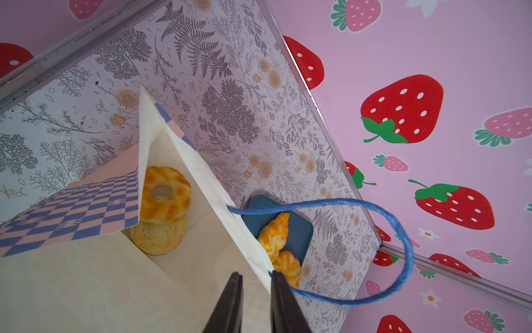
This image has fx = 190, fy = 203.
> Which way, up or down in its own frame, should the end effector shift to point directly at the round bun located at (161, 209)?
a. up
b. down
b. down
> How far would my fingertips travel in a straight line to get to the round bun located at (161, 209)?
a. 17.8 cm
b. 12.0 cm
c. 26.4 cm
c. 26.4 cm
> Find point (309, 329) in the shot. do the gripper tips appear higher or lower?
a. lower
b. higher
b. higher
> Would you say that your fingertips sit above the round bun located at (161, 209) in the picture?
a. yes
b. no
b. no
